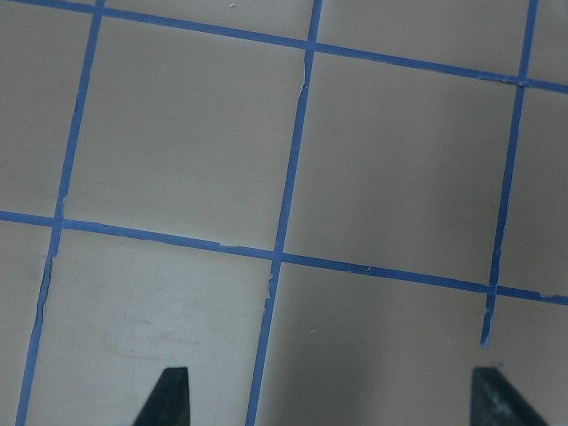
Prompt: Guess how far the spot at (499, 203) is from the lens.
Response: about 51.8cm

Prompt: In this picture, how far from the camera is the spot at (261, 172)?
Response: about 51.5cm

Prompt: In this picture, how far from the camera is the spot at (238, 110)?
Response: about 51.7cm

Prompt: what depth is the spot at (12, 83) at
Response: about 51.5cm

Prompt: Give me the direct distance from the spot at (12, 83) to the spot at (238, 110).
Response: about 25.1cm

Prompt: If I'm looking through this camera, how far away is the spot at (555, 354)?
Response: about 51.0cm

